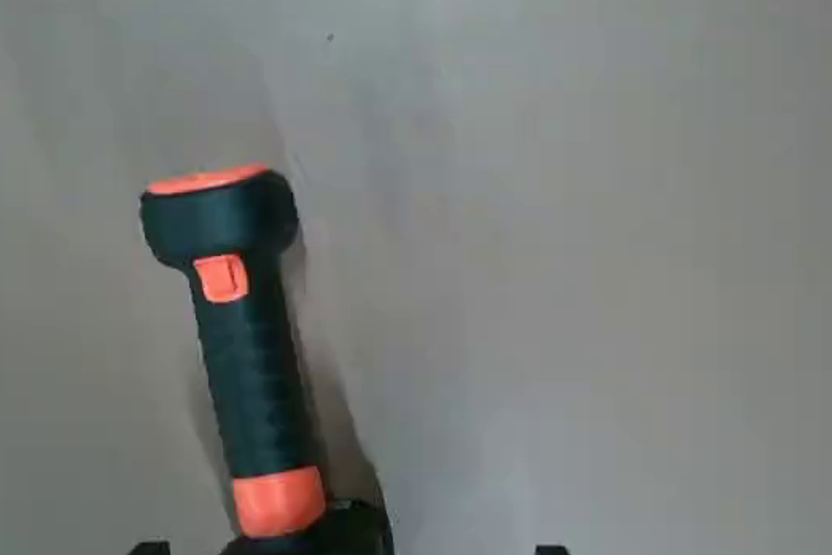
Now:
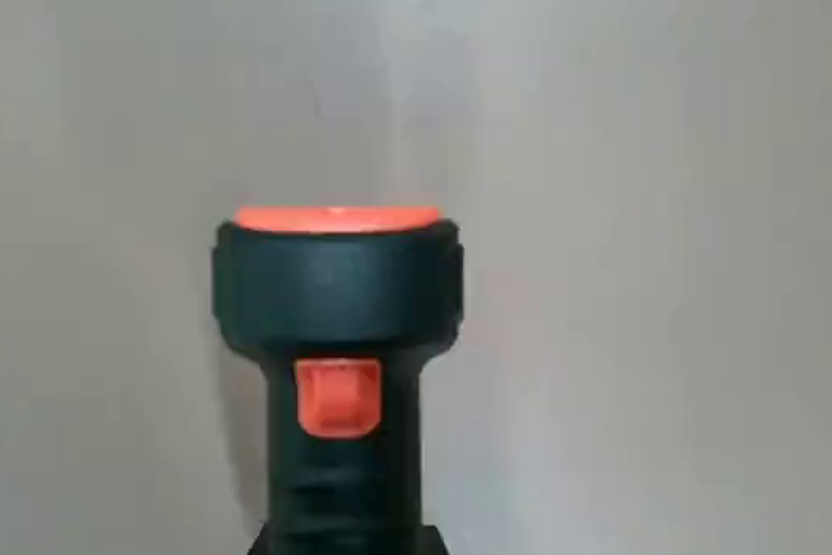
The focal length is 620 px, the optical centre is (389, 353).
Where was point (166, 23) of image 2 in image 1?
[175, 135]
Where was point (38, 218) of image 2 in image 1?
[75, 308]
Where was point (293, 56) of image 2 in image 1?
[285, 153]
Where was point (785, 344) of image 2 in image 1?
[727, 352]
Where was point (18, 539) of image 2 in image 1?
out of view
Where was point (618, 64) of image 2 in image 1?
[557, 134]
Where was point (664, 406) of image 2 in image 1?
[631, 415]
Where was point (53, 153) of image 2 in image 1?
[85, 252]
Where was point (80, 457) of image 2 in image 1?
[124, 512]
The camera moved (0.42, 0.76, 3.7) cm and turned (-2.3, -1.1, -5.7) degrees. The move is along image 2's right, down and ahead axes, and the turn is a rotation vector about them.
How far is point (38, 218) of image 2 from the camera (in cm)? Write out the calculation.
In image 1: (75, 308)
Lens distortion: small
Corrected for the turn = (75, 308) rotated by (2.3, 1.1, 5.7) degrees = (96, 253)
Parallax in x = 96 - 38 = 58 px
Pixels from centre = 96 - 389 = -293 px
Depth = (focal length * move right - pixels from centre * move ahead) / parallax = (620 * 0.42 - (-293) * 3.7) / 58 = (260.4 - (-1084.1)) / 58 = 1344.5 / 58 = 23.2 cm
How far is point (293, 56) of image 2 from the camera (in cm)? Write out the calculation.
In image 1: (285, 153)
Lens distortion: small
Corrected for the turn = (285, 153) rotated by (2.3, 1.1, 5.7) degrees = (318, 117)
Parallax in y = 117 - 56 = 61 px
Pixels from centre = 117 - 353 = -236 px
Depth = (focal length * move down - pixels from centre * move ahead) / parallax = (620 * 0.76 - (-236) * 3.7) / 61 = (471.2 - (-873.2)) / 61 = 1344.4 / 61 = 22.0 cm
